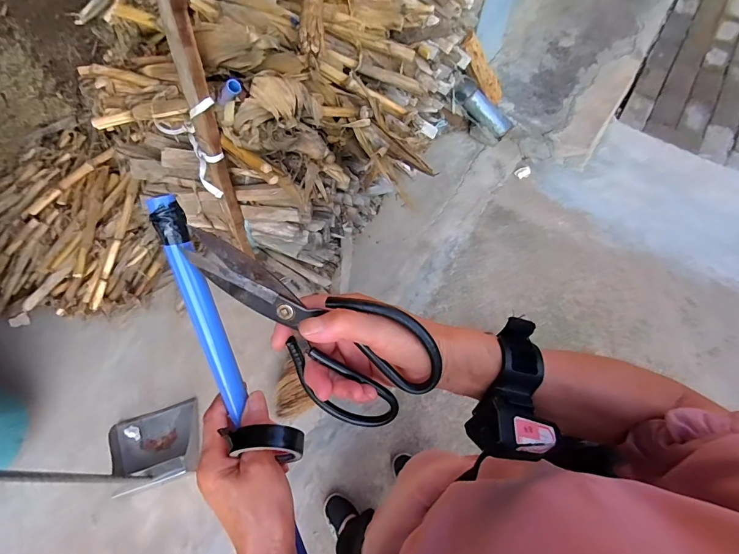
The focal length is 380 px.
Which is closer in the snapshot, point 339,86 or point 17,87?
point 339,86

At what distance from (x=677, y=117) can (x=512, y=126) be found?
900mm

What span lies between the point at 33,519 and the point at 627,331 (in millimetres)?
2032

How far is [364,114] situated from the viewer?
0.683 m

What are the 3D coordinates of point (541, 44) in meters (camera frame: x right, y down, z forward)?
(0.833, -1.130, 1.868)

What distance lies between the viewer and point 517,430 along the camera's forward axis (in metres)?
0.269

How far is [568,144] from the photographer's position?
1.639 metres

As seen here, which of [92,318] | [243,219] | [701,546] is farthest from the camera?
[92,318]

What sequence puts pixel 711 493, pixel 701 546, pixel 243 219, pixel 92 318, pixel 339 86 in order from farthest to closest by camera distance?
pixel 92 318, pixel 243 219, pixel 339 86, pixel 711 493, pixel 701 546

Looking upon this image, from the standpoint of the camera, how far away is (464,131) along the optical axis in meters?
1.746

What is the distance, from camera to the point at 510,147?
66.96 inches

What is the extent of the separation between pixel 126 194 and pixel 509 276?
1478 millimetres

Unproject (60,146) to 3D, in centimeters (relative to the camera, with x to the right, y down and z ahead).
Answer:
(-117.2, -49.6, 146.0)

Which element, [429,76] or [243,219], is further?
[429,76]

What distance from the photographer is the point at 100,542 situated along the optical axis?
3.585ft

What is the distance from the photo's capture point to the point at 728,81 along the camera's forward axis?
6.736ft

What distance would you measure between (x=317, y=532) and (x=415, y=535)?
38.63 inches

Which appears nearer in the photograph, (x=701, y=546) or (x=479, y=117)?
(x=701, y=546)

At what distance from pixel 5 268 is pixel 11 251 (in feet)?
0.207

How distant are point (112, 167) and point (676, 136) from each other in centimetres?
246.9

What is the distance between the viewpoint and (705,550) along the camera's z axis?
0.609ft

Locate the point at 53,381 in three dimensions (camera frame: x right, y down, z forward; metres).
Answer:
(-1.032, 0.343, 1.256)

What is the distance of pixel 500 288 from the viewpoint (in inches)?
60.39
